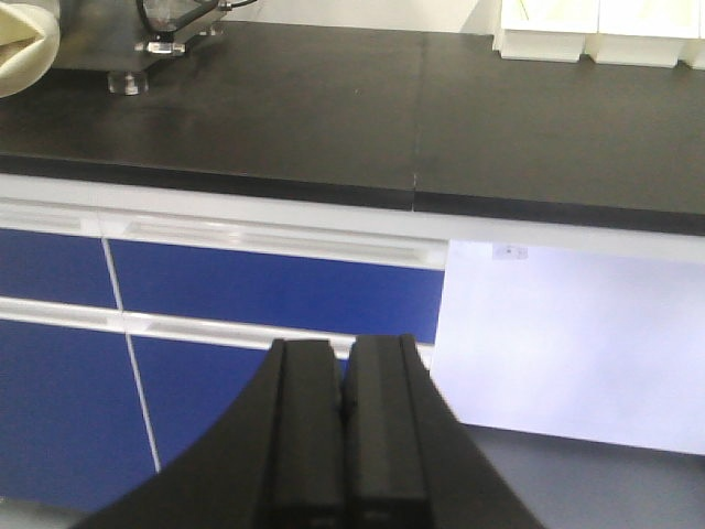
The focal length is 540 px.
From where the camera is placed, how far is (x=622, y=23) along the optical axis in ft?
3.502

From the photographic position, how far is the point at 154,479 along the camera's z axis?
0.229 feet

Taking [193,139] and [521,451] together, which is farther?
[521,451]

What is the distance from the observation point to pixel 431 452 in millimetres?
77

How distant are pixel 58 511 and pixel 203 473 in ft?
3.856

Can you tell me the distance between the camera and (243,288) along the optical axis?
0.636m

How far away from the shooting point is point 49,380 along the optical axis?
770mm

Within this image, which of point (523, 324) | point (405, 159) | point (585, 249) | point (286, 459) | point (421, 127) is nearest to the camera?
point (286, 459)

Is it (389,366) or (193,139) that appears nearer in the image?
(389,366)

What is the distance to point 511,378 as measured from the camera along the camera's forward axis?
3.544 feet

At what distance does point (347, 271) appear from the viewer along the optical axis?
603 mm

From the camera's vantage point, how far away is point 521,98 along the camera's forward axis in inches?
30.23

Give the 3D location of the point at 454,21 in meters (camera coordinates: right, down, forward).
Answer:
(0.233, -0.452, 1.134)

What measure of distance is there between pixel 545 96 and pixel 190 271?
54.7cm

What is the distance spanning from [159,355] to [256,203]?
0.285 metres

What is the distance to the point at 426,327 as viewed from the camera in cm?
62.4

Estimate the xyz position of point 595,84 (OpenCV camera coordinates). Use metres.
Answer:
(0.387, -0.237, 0.837)

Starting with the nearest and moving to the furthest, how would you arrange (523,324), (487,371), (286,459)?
1. (286,459)
2. (523,324)
3. (487,371)

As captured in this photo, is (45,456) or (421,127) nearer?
(421,127)

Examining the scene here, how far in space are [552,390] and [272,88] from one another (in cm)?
78.6

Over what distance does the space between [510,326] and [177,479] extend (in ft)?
3.322

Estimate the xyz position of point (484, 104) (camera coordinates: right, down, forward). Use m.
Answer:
(0.194, -0.184, 0.743)

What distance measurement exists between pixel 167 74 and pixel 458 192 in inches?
20.57
